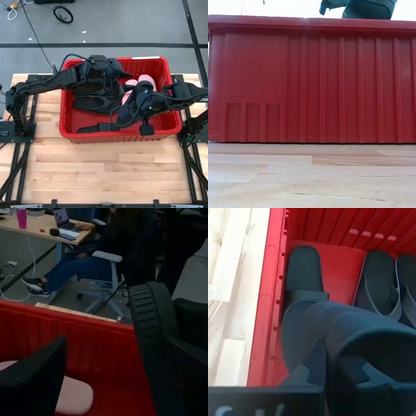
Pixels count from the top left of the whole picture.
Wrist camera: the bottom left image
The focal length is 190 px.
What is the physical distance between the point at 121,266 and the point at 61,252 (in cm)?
75.3

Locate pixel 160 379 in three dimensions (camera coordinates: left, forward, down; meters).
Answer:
(-0.033, 0.109, 0.039)

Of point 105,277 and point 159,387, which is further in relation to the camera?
point 105,277

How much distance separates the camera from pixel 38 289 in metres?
2.025

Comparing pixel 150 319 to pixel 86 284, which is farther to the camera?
pixel 86 284

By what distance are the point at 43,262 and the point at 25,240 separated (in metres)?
0.973

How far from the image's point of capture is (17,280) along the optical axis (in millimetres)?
2457

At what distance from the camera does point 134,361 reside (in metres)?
0.429

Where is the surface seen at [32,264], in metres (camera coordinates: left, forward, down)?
(1.117, 2.894, -0.745)

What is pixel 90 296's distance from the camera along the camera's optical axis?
2.356 metres

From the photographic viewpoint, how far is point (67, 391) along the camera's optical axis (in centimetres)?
43.9

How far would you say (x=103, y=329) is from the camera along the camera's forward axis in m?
0.389

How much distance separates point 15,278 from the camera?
8.212 feet

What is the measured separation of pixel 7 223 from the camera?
1.719 metres

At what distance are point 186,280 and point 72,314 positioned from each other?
3282 mm

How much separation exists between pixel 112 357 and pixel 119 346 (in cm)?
4.2

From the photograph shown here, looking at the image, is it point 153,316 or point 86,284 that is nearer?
point 153,316
